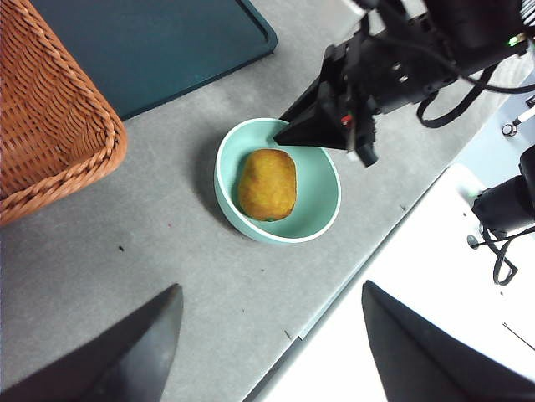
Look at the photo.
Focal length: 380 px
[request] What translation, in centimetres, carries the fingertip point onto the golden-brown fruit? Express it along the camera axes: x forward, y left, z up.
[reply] [21.2, 0.5, 4.5]
